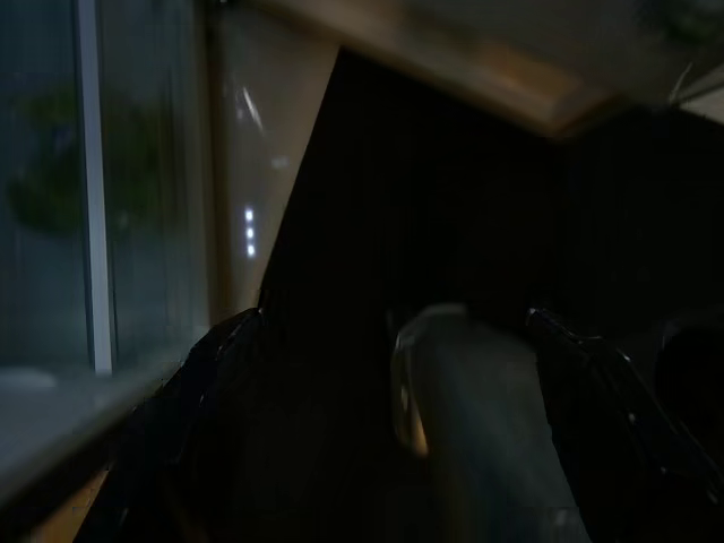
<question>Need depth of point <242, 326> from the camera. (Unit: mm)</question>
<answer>roughly 95mm</answer>
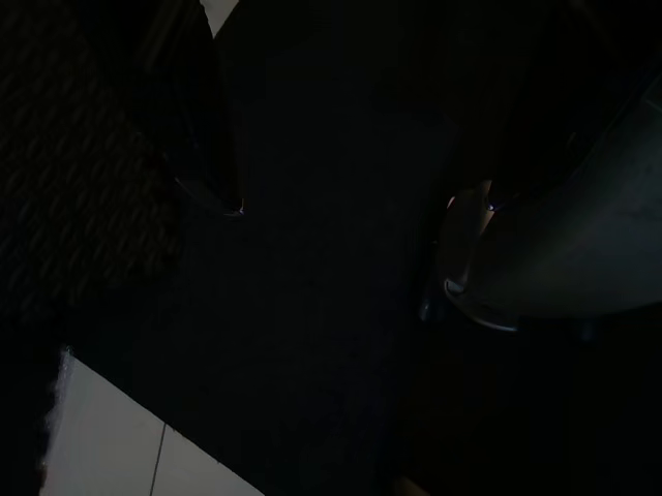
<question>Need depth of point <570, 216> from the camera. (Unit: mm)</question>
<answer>roughly 132mm</answer>
